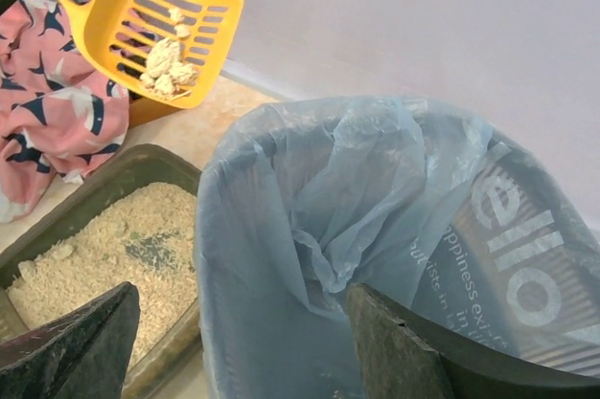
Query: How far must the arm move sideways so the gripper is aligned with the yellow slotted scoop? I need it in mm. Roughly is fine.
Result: Left: 105 millimetres
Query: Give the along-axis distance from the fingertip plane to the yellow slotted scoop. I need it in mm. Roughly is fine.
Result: 229 millimetres
